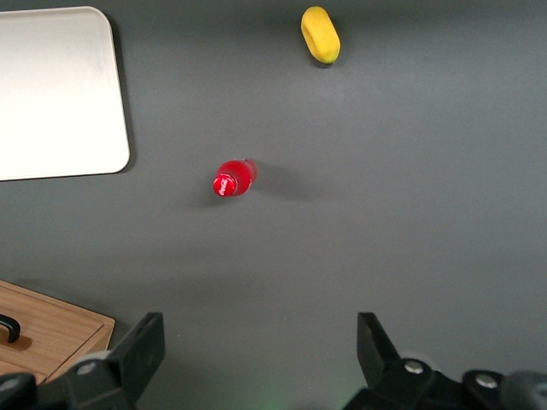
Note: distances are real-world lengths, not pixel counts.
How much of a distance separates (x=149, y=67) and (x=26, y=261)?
0.434m

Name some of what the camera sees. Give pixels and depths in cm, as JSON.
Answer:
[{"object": "cabinet", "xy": [50, 328], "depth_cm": 56.2}]

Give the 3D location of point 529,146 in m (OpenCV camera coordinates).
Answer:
(0.448, -0.105, 0.580)

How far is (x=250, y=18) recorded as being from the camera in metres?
0.539

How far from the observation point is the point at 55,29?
1.767ft

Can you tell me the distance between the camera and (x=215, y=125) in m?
0.572

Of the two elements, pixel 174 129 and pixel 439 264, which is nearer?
pixel 174 129

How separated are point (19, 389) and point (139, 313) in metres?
0.604

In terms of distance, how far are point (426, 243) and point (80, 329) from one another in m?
0.652

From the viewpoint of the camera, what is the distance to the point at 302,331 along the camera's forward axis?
2.132 feet

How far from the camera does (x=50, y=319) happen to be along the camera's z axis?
57.9 cm

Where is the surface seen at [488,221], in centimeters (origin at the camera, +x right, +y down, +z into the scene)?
(39.3, 3.0, 60.8)

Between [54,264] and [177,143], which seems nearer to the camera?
[177,143]

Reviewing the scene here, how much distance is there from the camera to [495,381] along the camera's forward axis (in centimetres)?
8.6

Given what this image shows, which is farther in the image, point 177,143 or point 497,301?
point 497,301

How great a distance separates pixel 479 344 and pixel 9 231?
93.7cm

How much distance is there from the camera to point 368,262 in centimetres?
62.3

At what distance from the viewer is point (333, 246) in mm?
616
